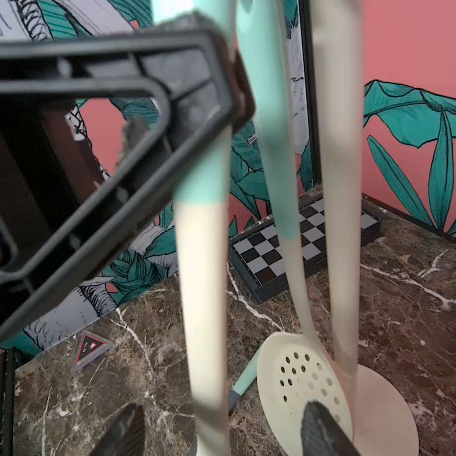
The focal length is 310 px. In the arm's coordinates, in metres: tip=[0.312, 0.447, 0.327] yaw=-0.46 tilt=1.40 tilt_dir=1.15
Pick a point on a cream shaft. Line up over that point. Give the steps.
Cream shaft: at (202, 288)
Going straight down, the gripper lands at: (231, 438)
Offset right in the picture ~ 0.004 m
Offset up in the picture ~ 0.013 m
Picture right, in the arm's axes = (cos(yaw), sin(yaw)) = (cos(-0.46), sin(-0.46)) = (0.896, -0.444)
Picture up, in the arm's axes = (-sin(yaw), cos(yaw)) = (0.444, 0.896)
Move = offset right * picture right + offset up * picture up = 0.004 * (0.896, -0.444) + 0.013 * (0.444, 0.896) = (0.009, 0.010) m
Goal = tip + move = (0.312, 0.447) + (0.009, 0.010) = (0.321, 0.457) m
Length of the move = sqrt(0.009**2 + 0.010**2) = 0.013 m
Lined up before the move (within 0.02 m)? 0.013 < 0.02, so yes
